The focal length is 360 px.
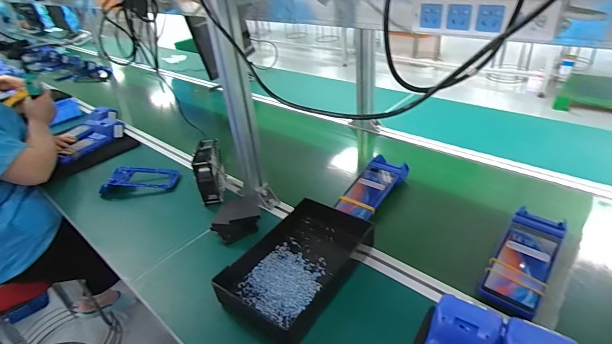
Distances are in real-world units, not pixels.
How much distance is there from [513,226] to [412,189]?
24.6 cm

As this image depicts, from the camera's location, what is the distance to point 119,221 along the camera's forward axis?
2.674 ft

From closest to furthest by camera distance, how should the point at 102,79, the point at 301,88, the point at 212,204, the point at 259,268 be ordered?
the point at 259,268 < the point at 212,204 < the point at 301,88 < the point at 102,79

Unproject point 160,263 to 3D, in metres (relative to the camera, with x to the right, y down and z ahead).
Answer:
(-0.279, 0.175, 0.686)

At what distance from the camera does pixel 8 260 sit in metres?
0.918

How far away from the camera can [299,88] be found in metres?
1.701

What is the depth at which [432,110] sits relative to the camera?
119.1 cm

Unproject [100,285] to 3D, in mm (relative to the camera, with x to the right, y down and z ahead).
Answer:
(-757, 420, 1323)

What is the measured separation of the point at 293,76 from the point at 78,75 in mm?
1073

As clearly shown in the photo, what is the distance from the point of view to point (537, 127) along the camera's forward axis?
45.16 inches

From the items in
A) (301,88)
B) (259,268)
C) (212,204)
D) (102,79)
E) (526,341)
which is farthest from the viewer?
(102,79)

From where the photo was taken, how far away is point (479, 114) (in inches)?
46.90

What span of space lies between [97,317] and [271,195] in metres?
0.967

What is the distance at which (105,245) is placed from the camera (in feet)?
2.423

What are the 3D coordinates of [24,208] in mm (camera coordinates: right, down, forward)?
(-714, 94, 912)

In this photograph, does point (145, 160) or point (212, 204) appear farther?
point (145, 160)

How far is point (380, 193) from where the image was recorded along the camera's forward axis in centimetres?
75.6

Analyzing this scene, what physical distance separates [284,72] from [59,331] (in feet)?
4.503

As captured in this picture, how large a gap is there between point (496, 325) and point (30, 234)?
106.8 cm

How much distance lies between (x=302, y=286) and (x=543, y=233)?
0.420 metres

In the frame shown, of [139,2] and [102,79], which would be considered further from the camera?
[102,79]

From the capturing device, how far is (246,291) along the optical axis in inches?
23.64
